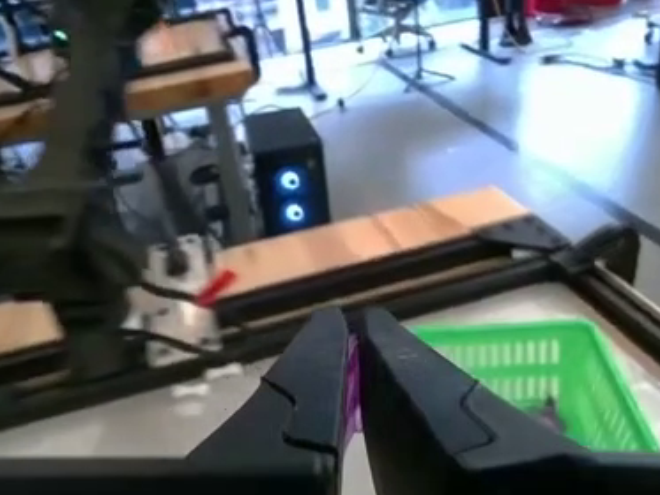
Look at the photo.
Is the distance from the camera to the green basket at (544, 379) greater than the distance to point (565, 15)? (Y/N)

N

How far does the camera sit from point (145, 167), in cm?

Point (145, 167) sits about 280.8 cm away.

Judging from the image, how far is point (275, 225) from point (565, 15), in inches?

About 132.8 in, straight-line.

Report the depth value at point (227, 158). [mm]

Roughly 1463 mm from the viewpoint.

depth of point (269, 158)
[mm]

I'd estimate 1848 mm.

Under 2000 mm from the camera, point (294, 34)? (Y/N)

N

